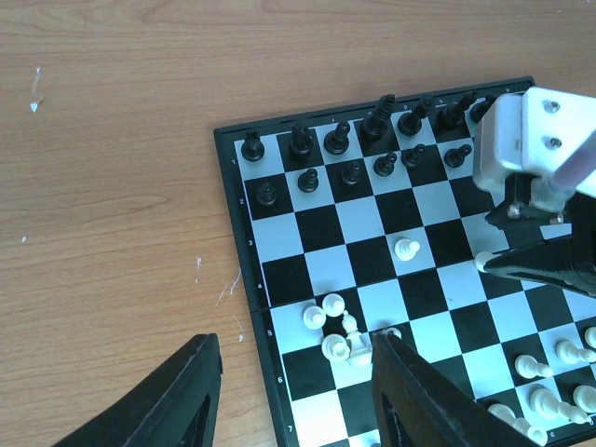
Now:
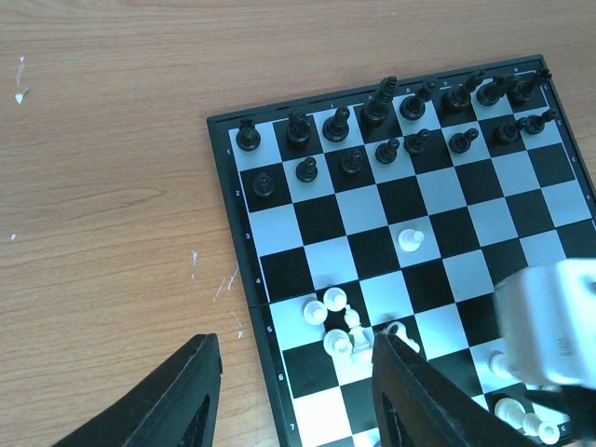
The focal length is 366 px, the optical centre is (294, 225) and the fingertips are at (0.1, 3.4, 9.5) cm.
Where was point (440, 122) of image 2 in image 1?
[436, 138]
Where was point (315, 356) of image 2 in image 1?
[313, 359]
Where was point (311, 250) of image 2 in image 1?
[311, 258]
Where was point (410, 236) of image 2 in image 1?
[406, 246]
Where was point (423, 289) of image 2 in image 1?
[418, 296]
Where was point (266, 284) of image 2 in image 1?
[268, 289]
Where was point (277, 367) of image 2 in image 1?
[276, 370]
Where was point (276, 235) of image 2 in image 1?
[277, 242]
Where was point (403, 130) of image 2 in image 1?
[400, 145]
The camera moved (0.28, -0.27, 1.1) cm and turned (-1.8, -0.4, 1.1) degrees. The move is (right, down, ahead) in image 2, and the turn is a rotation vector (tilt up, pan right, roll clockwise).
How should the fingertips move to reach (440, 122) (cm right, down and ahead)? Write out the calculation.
Match in image 1: (436, 138)
Lens distortion: small
Corrected for the turn = (436, 138) rotated by (1.8, 0.4, -1.1) degrees = (438, 123)
Parallax in x = 438 − 440 = -2 px, too small to triangulate
Depth ≈ 28.1 cm
Right of the camera ≈ 11.4 cm
Down from the camera ≈ -8.0 cm
Offset = (right, down, depth) − fingertips = (11.4, -8.0, 28.1) − (0.1, 3.4, 9.5) = (11.3, -11.4, 18.6) cm
Between the fingers? no
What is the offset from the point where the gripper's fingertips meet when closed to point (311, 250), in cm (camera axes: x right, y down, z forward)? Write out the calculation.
Match in image 1: (311, 258)
Lens distortion: small
Corrected for the turn = (311, 258) rotated by (1.8, 0.4, -1.1) degrees = (314, 246)
Parallax in y = 246 − 250 = -4 px, too small to triangulate
Depth ≈ 25.6 cm
Right of the camera = (x − centre x) × depth ÷ focal length = (311 − 294) × 25.6 ÷ 366 = 1.2 cm
Down from the camera = (y − centre y) × depth ÷ focal length = (250 − 225) × 25.6 ÷ 366 = 1.7 cm
Offset = (right, down, depth) − fingertips = (1.2, 1.7, 25.6) − (0.1, 3.4, 9.5) = (1.1, -1.7, 16.1) cm
Between the fingers? no
